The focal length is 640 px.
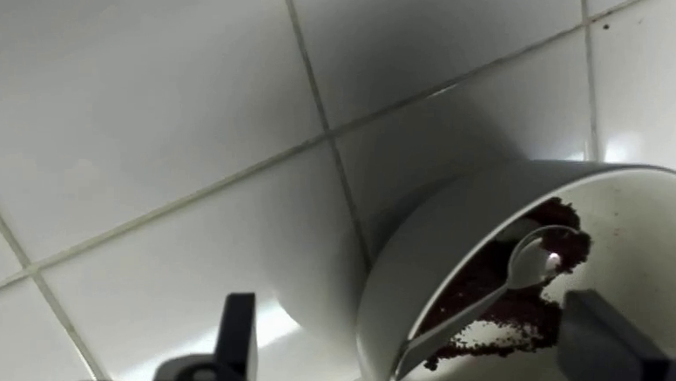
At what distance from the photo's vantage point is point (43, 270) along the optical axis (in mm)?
207

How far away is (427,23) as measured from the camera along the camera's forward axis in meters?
0.230

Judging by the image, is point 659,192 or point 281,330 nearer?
point 659,192

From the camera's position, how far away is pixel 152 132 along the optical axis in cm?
20.4

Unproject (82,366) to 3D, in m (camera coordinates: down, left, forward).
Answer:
(0.065, 0.094, 0.225)

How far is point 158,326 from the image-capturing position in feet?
0.760

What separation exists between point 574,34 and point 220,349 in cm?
19.6

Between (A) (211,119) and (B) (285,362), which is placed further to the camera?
(B) (285,362)

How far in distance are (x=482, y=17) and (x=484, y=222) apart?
0.081 m

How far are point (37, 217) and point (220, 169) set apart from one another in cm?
6.1

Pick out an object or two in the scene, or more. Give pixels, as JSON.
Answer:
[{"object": "clear spoon", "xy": [456, 323]}]

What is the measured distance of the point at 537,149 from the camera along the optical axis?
271 millimetres

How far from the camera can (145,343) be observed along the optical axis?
23.2cm

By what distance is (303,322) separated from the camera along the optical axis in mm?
257

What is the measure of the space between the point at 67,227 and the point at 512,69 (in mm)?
172

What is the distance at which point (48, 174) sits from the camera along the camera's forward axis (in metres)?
0.196

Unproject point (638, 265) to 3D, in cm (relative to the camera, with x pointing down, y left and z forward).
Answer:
(3.1, -12.2, 26.8)
